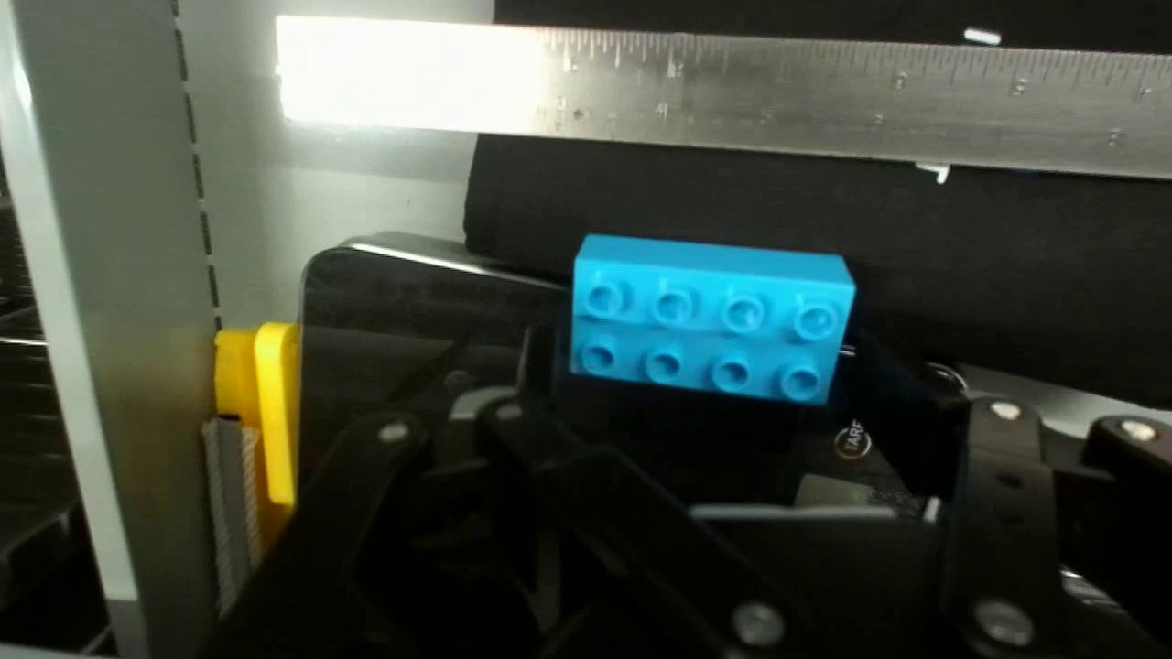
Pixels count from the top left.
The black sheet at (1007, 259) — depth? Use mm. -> About 173 mm.
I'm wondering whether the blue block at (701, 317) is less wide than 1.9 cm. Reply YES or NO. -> NO.
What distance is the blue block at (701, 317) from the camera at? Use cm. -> About 15.5 cm.
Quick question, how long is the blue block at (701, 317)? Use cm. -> About 6.3 cm.
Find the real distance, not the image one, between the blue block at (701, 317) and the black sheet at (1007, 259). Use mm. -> About 85 mm.
